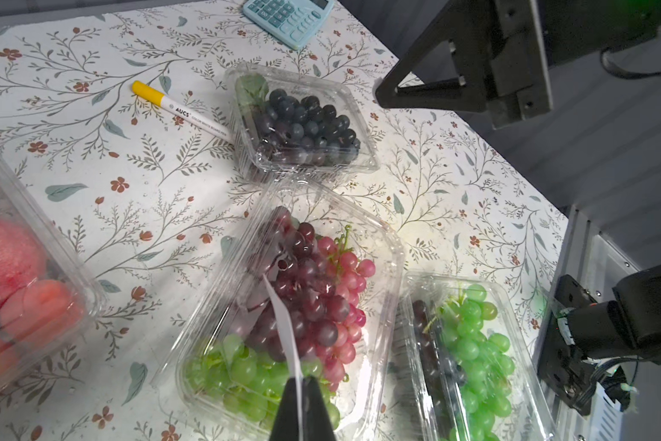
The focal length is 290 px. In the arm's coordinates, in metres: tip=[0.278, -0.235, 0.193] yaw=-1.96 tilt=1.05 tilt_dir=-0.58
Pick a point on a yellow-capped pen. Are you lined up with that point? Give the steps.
Yellow-capped pen: at (144, 90)
Spot straight below the gripper: (239, 405)
Offset right in the image ≈ -0.142 m
Offset up in the image ≈ 0.303 m
Image right, in the arm's axes = (cos(yaw), sin(yaw)) = (cos(-1.96), sin(-1.96)) = (-0.379, -0.925)
Image up, in the arm's axes = (-sin(yaw), cos(yaw)) = (0.925, -0.379)
Move = offset right × image right + offset up × image up = -0.142 × (-0.379, -0.925) + 0.303 × (0.925, -0.379) = (0.334, 0.017) m
Goal = tip + move = (0.278, -0.235) + (0.334, 0.017) = (0.612, -0.218) m
Distance to move = √(0.334² + 0.017²) = 0.334 m
Lined up (within 0.02 m)? 0.334 ≥ 0.02, so no
